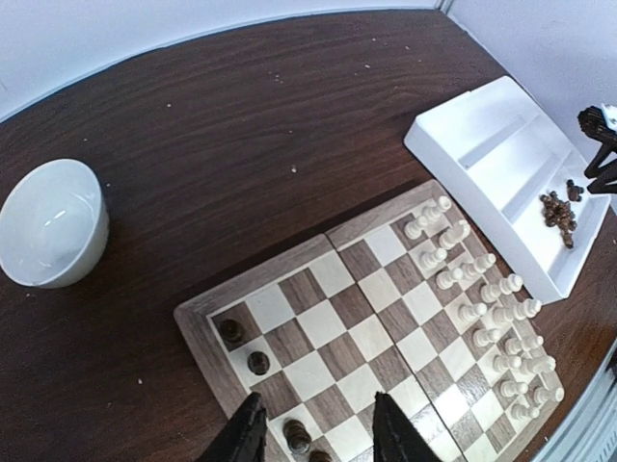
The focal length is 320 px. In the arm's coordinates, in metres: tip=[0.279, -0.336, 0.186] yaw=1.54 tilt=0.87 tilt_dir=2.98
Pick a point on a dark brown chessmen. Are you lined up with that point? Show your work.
Dark brown chessmen: at (296, 435)
Going straight down, the gripper lands at: (287, 392)
Error right in the image ≈ 0.007 m
Error up in the image ≈ -0.034 m
Image right, in the arm's axes = (cos(yaw), sin(yaw)) = (cos(1.54), sin(1.54)) = (0.031, 1.000)
Image up, in the arm's axes = (-sin(yaw), cos(yaw)) = (-1.000, 0.031)
Move = error right * image right + error up * image up = 0.007 * (0.031, 1.000) + (-0.034) * (-1.000, 0.031) = (0.034, 0.006) m
Goal = tip + move = (0.279, -0.336) + (0.034, 0.006) = (0.313, -0.330) m
Distance to move = sqrt(0.034^2 + 0.006^2) = 0.035 m
Lined up (within 0.02 m)? 0.035 >= 0.02, so no
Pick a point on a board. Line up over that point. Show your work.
Board: at (350, 321)
Going straight down, the gripper lands at: (287, 392)
Error right in the image ≈ 0.049 m
Error up in the image ≈ 0.058 m
Image right, in the arm's axes = (cos(yaw), sin(yaw)) = (cos(1.54), sin(1.54)) = (0.031, 1.000)
Image up, in the arm's axes = (-sin(yaw), cos(yaw)) = (-1.000, 0.031)
Move = error right * image right + error up * image up = 0.049 * (0.031, 1.000) + 0.058 * (-1.000, 0.031) = (-0.056, 0.051) m
Goal = tip + move = (0.279, -0.336) + (-0.056, 0.051) = (0.223, -0.285) m
Distance to move = sqrt((-0.056)^2 + 0.051^2) = 0.076 m
Lined up before the move (within 0.02 m)? 0.076 >= 0.02, so no
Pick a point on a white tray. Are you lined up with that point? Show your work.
White tray: at (499, 168)
Going straight down, the gripper lands at: (287, 392)
Error right in the image ≈ 0.272 m
Error up in the image ≈ 0.263 m
Image right, in the arm's axes = (cos(yaw), sin(yaw)) = (cos(1.54), sin(1.54)) = (0.031, 1.000)
Image up, in the arm's axes = (-sin(yaw), cos(yaw)) = (-1.000, 0.031)
Move = error right * image right + error up * image up = 0.272 * (0.031, 1.000) + 0.263 * (-1.000, 0.031) = (-0.255, 0.280) m
Goal = tip + move = (0.279, -0.336) + (-0.255, 0.280) = (0.024, -0.056) m
Distance to move = sqrt((-0.255)^2 + 0.280^2) = 0.379 m
Lined up (within 0.02 m)? 0.379 >= 0.02, so no
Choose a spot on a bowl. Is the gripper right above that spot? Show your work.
Bowl: at (54, 220)
Going straight down, the gripper lands at: (287, 392)
Error right in the image ≈ -0.238 m
Error up in the image ≈ 0.126 m
Image right, in the arm's axes = (cos(yaw), sin(yaw)) = (cos(1.54), sin(1.54)) = (0.031, 1.000)
Image up, in the arm's axes = (-sin(yaw), cos(yaw)) = (-1.000, 0.031)
Move = error right * image right + error up * image up = -0.238 * (0.031, 1.000) + 0.126 * (-1.000, 0.031) = (-0.133, -0.234) m
Goal = tip + move = (0.279, -0.336) + (-0.133, -0.234) = (0.146, -0.570) m
Distance to move = sqrt((-0.133)^2 + (-0.234)^2) = 0.269 m
Lined up (within 0.02 m)? 0.269 >= 0.02, so no
